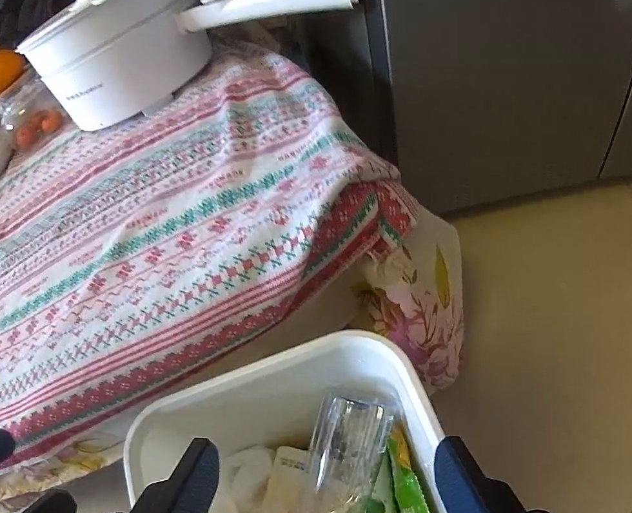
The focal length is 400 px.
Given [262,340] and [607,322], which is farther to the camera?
[607,322]

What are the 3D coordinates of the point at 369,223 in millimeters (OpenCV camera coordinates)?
(38, -24, 280)

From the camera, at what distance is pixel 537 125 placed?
0.486 m

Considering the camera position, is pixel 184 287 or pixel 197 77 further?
pixel 197 77

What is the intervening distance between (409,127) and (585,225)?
1.303 ft

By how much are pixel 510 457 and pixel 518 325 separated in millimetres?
191

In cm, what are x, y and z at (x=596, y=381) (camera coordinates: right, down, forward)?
(39.7, 15.6, 43.8)

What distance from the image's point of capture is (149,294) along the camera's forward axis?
0.866 feet

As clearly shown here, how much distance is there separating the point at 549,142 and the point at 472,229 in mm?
199

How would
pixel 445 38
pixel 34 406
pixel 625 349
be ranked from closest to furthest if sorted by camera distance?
pixel 34 406 → pixel 445 38 → pixel 625 349

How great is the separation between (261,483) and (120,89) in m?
0.473

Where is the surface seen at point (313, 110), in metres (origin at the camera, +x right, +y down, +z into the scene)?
(-0.003, -0.137, 0.352)

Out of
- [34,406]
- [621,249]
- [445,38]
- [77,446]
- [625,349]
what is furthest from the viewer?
[621,249]

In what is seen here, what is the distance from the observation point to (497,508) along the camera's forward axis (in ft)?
0.229

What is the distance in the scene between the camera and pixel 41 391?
0.239m

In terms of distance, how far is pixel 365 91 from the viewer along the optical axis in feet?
1.707

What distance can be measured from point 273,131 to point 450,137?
256 millimetres

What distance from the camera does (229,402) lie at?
284mm

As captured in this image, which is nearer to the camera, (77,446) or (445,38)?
(77,446)

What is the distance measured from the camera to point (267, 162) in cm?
32.3

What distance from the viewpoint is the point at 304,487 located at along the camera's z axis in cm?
31.9

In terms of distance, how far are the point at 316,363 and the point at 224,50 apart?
18.22 inches

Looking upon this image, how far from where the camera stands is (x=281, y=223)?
10.15 inches
